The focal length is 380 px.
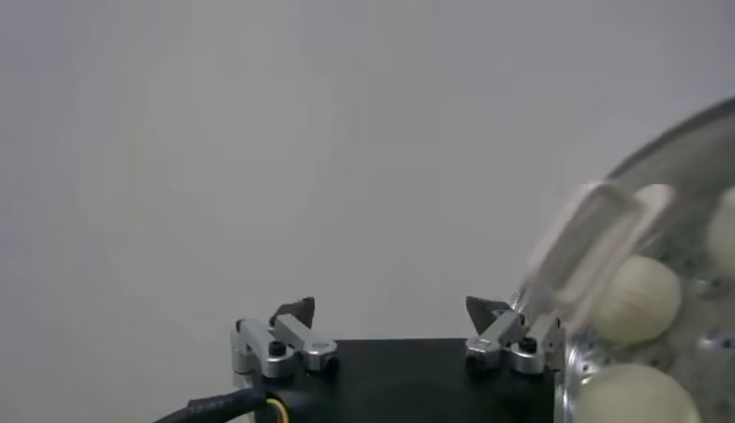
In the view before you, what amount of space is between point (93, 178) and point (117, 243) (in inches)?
4.27

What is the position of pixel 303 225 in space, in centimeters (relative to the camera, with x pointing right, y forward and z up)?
(-9.8, 58.1, -1.2)

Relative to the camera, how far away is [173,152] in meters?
0.588

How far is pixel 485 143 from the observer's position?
55.9 cm

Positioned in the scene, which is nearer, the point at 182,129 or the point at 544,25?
the point at 544,25

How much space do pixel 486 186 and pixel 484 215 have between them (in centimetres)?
4.3

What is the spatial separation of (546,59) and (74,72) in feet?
2.348

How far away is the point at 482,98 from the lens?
55.7 centimetres

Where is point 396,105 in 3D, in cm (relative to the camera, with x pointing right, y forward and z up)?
(4.4, 56.6, 16.8)

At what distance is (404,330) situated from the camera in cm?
57.8

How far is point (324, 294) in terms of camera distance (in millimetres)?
582

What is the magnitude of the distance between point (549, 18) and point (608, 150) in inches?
8.12

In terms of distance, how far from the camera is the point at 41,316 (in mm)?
600

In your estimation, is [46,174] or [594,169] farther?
[46,174]

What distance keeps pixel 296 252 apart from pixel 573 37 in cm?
51.3

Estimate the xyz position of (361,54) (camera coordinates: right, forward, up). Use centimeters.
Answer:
(-1.0, 56.8, 24.5)

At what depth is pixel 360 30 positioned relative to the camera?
56.7 cm

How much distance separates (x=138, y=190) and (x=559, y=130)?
646 millimetres

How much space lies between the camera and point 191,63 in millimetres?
584

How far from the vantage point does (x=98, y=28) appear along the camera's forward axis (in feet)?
1.902

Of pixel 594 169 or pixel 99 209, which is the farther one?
pixel 99 209
